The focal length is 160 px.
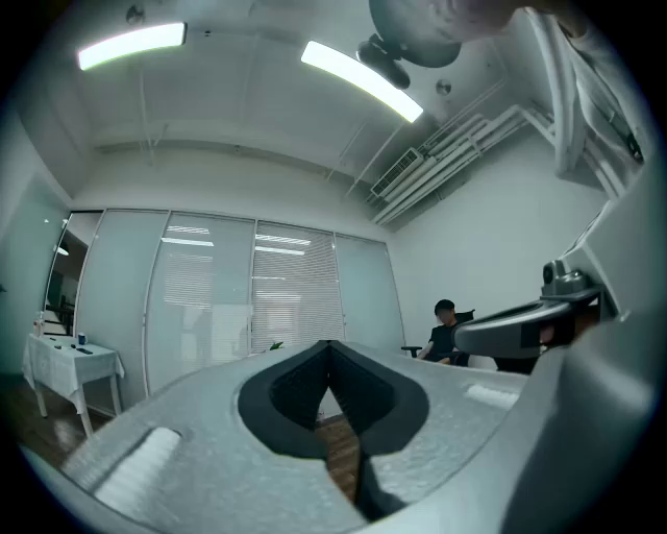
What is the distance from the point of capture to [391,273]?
2572 mm

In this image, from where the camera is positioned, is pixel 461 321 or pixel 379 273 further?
pixel 379 273

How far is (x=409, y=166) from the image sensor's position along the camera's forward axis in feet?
5.940

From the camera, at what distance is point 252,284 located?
157.4 centimetres

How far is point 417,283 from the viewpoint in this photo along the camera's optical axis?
2.361 m

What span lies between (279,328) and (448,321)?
177.9 centimetres

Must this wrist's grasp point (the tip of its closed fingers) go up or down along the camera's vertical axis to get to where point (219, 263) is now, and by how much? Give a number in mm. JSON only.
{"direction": "up", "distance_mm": 81}

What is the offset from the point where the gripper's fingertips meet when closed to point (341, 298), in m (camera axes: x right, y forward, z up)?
(0.104, 1.881, -0.370)

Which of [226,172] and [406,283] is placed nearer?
[226,172]

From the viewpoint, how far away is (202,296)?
129.0 cm

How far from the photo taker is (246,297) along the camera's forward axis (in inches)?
58.99

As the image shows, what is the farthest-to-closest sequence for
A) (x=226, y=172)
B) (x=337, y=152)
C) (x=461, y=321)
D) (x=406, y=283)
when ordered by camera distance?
(x=406, y=283) → (x=337, y=152) → (x=226, y=172) → (x=461, y=321)

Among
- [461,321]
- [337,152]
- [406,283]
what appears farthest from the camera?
[406,283]

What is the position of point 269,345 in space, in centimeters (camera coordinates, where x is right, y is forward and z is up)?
(-64.3, 143.9, -81.4)

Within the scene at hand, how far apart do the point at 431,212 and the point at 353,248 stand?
1.502 m

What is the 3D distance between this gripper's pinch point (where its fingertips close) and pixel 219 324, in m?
1.697

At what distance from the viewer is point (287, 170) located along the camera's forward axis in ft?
7.527

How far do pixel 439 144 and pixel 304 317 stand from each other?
2832 millimetres

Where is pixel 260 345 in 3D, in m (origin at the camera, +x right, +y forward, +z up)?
(-0.727, 1.398, -0.802)

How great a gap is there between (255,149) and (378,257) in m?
2.673

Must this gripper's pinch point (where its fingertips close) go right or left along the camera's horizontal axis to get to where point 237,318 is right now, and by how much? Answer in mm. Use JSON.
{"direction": "left", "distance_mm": 960}

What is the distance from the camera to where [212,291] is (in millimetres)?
1352

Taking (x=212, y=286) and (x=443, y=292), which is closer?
(x=212, y=286)

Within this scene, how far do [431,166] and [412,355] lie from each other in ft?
7.991

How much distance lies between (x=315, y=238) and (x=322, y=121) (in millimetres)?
1645

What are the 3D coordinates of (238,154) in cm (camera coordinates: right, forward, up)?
(-150.1, 197.1, 176.9)

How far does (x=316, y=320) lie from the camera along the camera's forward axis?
5.745 ft
